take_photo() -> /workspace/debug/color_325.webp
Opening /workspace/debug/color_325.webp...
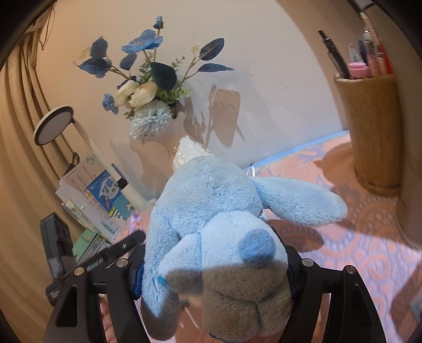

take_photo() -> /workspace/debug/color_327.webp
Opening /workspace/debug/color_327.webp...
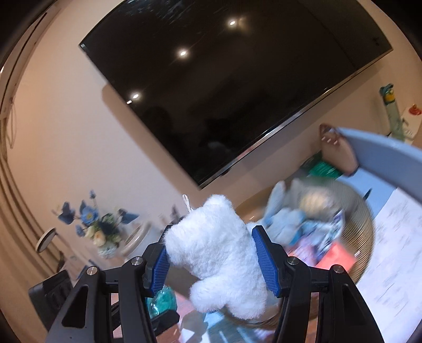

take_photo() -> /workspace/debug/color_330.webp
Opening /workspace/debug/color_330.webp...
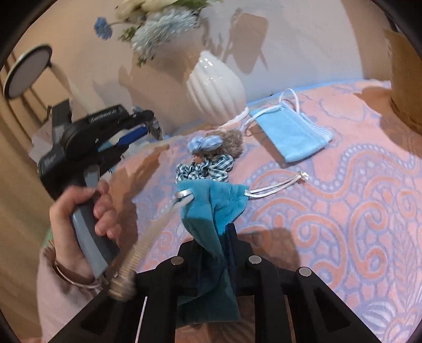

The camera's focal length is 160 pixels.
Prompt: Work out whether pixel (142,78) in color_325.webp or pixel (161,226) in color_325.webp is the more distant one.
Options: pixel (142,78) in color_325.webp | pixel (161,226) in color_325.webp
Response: pixel (142,78) in color_325.webp

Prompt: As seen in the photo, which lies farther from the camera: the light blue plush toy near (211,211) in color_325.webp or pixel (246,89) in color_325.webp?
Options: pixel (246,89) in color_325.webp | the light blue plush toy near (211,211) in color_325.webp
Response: pixel (246,89) in color_325.webp

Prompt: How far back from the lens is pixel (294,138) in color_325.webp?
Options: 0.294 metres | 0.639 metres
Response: 0.294 metres

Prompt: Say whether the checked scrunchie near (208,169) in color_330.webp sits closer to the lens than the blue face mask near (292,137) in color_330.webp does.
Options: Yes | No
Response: No

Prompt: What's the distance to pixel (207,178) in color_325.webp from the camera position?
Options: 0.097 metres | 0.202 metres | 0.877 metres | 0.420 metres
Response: 0.097 metres

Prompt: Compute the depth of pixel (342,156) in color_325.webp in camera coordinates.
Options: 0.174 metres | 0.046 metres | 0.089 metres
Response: 0.174 metres

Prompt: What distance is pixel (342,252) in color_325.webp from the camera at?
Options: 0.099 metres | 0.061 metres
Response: 0.099 metres

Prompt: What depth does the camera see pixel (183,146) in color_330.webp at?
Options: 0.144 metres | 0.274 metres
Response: 0.274 metres

